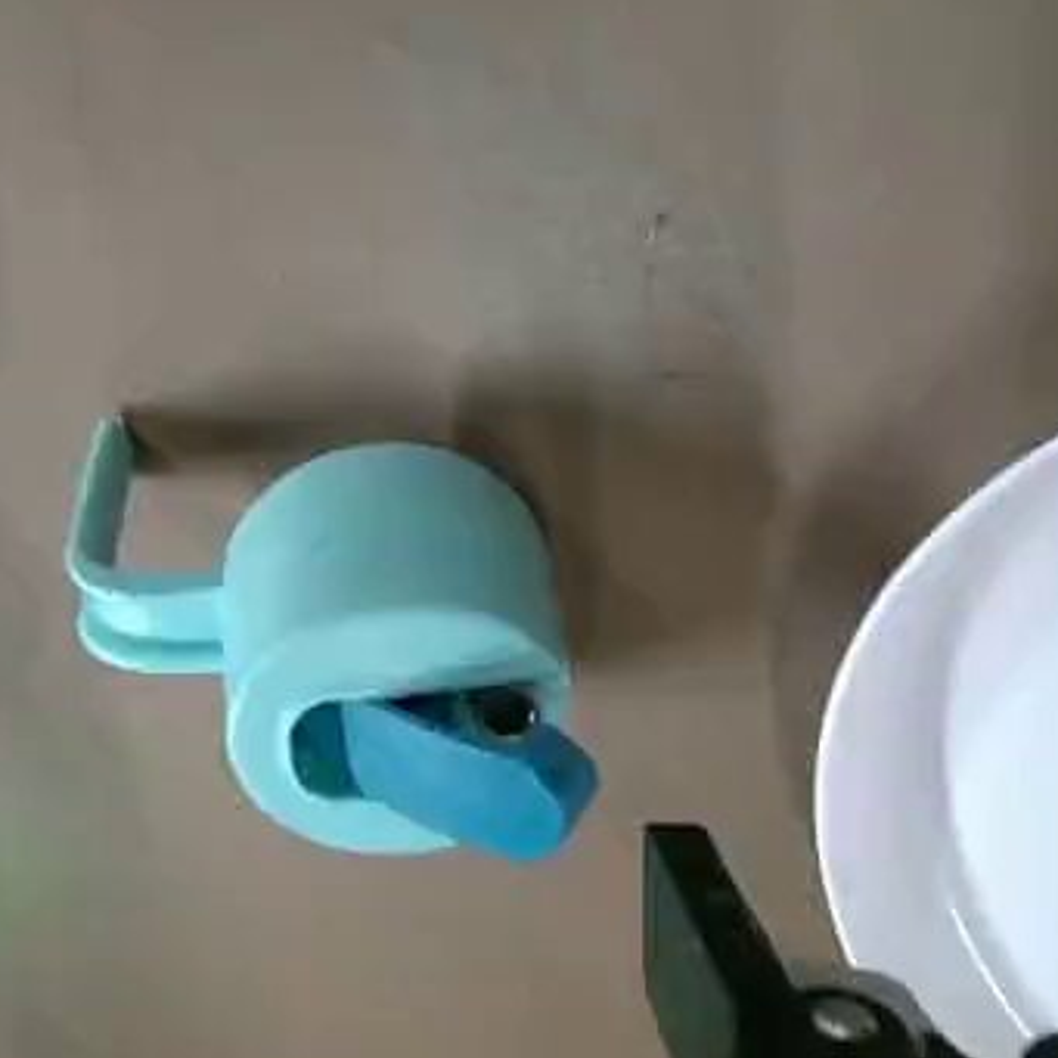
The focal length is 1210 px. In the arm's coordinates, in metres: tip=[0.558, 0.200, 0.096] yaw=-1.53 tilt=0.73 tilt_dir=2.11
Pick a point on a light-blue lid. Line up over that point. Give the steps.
Light-blue lid: at (380, 650)
Where the gripper would land: (516, 642)
Gap right in the picture ≈ -0.017 m
Gap up in the picture ≈ 0.000 m
Picture right, in the arm's axes = (cos(yaw), sin(yaw)) = (cos(-1.53), sin(-1.53)) = (0.041, -0.999)
Picture up, in the arm's axes = (-sin(yaw), cos(yaw)) = (0.999, 0.041)
Move = gap right × picture right + gap up × picture up = -0.017 × (0.041, -0.999) + 0.000 × (0.999, 0.041) = (-0.001, 0.017) m
Target = tip + move = (0.558, 0.200) + (-0.001, 0.017) = (0.557, 0.217) m
Distance to move = √((-0.001)² + 0.017²) = 0.017 m
Lined up already (within 0.02 m)? 0.017 < 0.02, so yes
